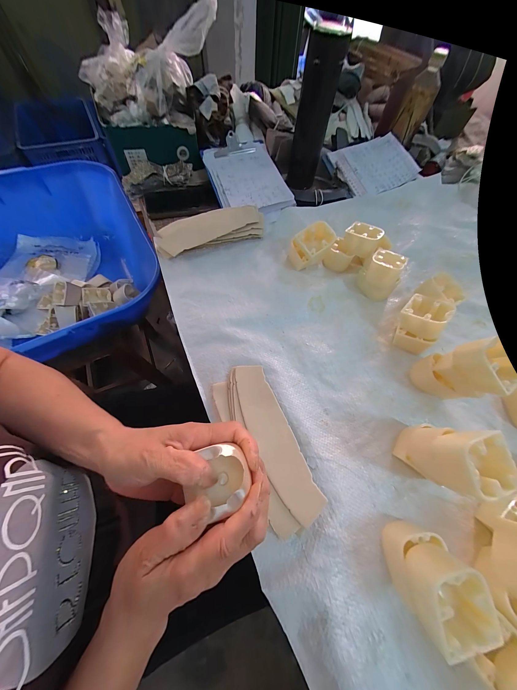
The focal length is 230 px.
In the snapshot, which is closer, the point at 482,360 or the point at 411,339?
the point at 482,360

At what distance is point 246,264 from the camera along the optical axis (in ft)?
1.35

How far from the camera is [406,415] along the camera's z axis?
30.5 centimetres

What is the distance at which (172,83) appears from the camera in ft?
1.50

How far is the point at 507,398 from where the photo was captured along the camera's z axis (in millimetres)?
318

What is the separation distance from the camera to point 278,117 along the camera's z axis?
0.56m

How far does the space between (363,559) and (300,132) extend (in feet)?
2.37

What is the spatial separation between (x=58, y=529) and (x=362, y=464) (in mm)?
306

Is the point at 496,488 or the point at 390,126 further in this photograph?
the point at 390,126

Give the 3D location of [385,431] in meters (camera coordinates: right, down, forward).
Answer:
(0.165, 0.112, 0.293)

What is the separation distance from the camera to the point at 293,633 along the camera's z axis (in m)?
0.22

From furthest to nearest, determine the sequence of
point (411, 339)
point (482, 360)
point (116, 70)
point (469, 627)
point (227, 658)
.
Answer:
1. point (227, 658)
2. point (116, 70)
3. point (411, 339)
4. point (482, 360)
5. point (469, 627)

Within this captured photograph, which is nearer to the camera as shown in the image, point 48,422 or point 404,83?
point 48,422

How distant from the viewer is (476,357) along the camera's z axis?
25.4cm

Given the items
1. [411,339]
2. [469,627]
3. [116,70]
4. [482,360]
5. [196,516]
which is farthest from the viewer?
[116,70]

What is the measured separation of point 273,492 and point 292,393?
116 mm

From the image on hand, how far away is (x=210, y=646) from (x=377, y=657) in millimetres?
852

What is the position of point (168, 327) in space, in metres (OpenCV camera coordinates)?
(-0.445, -0.086, 1.120)

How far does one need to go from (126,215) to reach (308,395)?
76.9 centimetres

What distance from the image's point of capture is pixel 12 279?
616mm

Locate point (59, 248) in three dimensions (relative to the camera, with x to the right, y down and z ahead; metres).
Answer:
(-0.596, -0.288, 0.677)

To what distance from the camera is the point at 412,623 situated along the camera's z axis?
215mm

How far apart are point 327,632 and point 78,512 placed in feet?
0.83
